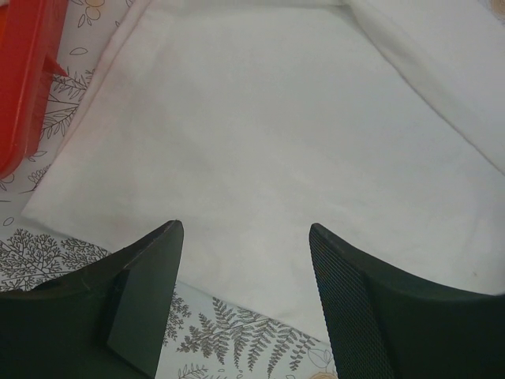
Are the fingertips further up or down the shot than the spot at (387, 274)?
up
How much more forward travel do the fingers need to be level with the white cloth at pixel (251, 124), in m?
0.12
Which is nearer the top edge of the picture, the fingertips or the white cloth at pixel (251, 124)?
the white cloth at pixel (251, 124)
